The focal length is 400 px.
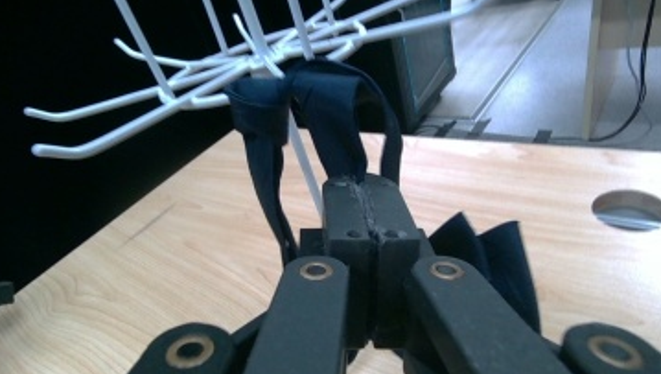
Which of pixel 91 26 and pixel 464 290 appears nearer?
pixel 464 290

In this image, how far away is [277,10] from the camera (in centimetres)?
135.2

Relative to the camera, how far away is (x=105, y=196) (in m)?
1.01

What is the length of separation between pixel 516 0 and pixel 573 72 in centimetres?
137.5

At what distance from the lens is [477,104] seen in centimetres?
183.5

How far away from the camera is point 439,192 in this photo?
0.39 meters

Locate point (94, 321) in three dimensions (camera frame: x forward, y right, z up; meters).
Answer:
(0.380, -0.227, -0.130)

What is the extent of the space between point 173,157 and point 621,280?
45.14 inches

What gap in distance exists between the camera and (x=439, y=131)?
5.702ft

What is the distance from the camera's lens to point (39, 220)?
0.89 meters

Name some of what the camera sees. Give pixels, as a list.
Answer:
- dark bow tie (332, 105)

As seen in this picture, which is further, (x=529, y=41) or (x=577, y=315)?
(x=529, y=41)

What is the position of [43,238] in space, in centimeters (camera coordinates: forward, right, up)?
(90.1, -65.8, -11.8)

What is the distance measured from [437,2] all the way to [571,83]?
68.3 cm

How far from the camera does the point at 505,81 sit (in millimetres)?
1930

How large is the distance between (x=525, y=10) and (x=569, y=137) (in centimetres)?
161.9

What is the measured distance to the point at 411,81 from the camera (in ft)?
5.31

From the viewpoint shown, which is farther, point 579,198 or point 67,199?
point 67,199
